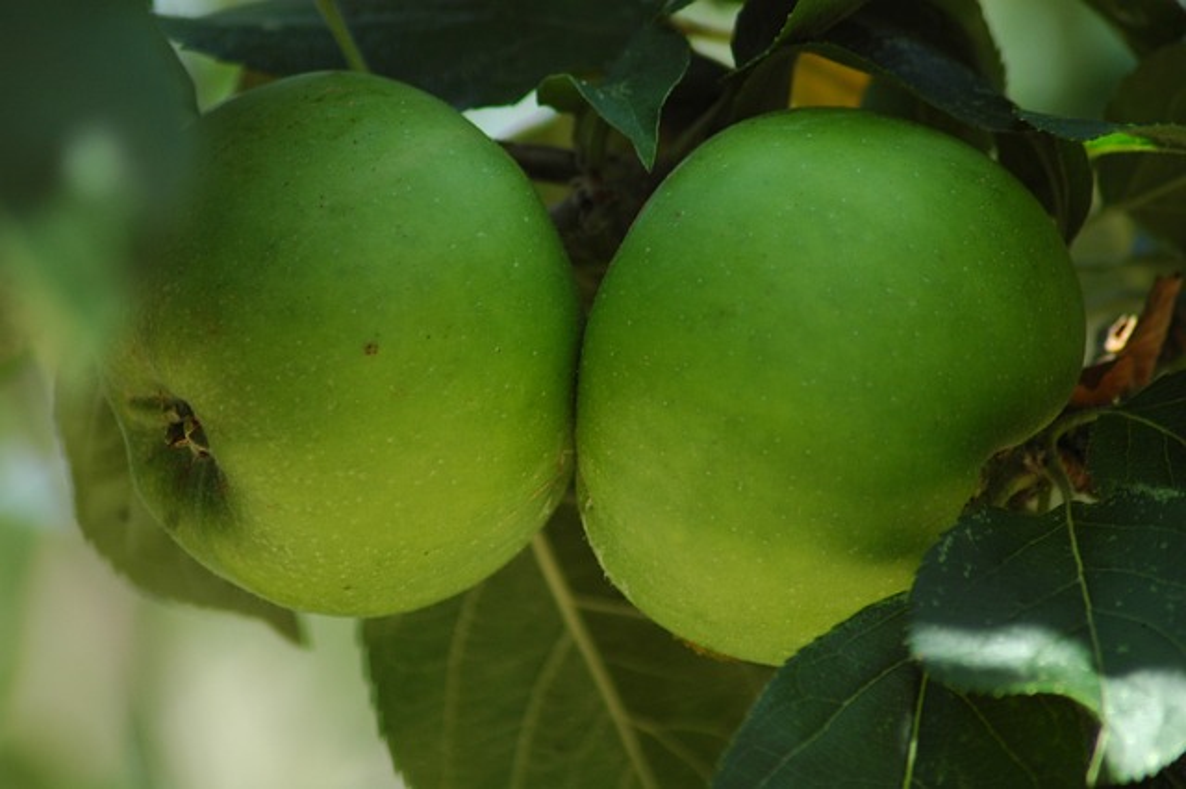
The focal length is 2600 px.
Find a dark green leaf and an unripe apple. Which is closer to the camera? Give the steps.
Dark green leaf: at (130, 515), depth ≈ 39.6 cm
Unripe apple: at (810, 369), depth ≈ 30.0 cm
Depths: 30.0 < 39.6
Closer to the camera: unripe apple
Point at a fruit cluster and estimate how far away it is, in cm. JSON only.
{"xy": [675, 399], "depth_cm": 30.6}
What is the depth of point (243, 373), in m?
0.305
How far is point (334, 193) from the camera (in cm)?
30.8
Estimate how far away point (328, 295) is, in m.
0.302
